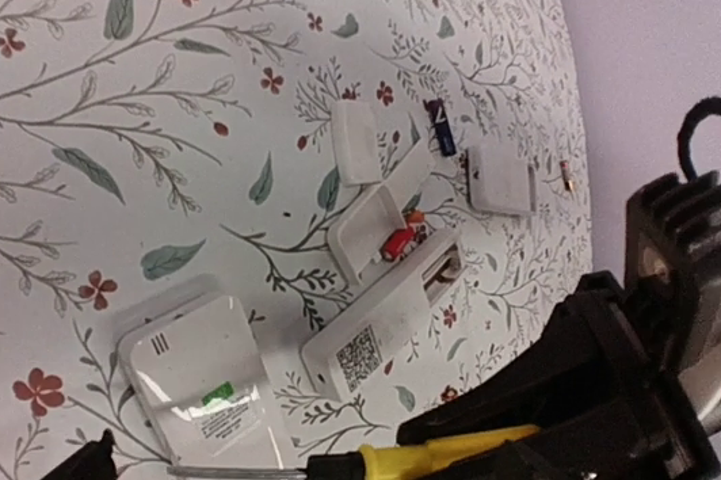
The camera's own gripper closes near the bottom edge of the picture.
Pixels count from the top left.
Q1. how do i move the hand so it points straight at the screwdriver seen at (x=369, y=471), left/right and up/down
Roughly is fine. Don't use digits.
A1. Right by two centimetres and down by four centimetres.

Q2. Work out how far the screwdriver seen at (x=369, y=471) is from the camera's viewpoint. Roughly is fine. Don't use digits.
A2. Fourteen centimetres.

